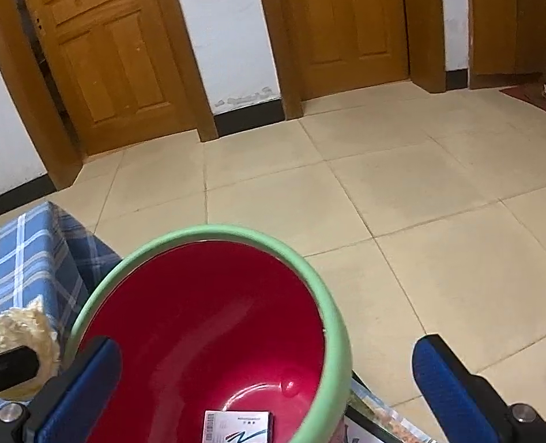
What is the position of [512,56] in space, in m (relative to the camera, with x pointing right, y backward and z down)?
(1.534, -1.710, -1.075)

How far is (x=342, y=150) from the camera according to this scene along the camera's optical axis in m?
1.466

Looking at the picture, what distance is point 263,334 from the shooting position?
40.0 cm

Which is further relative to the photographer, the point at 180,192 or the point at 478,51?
the point at 478,51

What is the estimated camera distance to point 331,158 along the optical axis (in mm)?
1439

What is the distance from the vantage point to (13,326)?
16.3 centimetres

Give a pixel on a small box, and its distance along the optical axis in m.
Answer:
[237,430], 0.381 m

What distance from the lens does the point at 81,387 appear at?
78mm

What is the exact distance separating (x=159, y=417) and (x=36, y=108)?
6.012 feet

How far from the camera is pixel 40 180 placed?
172.1 centimetres

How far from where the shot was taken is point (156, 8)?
1490mm

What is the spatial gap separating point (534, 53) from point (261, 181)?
6.764ft

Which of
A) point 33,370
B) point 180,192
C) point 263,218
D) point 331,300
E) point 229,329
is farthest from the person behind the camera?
point 180,192

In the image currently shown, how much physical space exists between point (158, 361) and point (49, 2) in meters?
2.052

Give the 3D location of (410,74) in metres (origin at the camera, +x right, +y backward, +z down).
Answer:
(0.877, -2.010, -0.950)

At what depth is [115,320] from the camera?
31.6 cm

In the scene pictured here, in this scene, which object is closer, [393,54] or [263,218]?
[263,218]

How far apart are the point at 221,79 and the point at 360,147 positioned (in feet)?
2.439
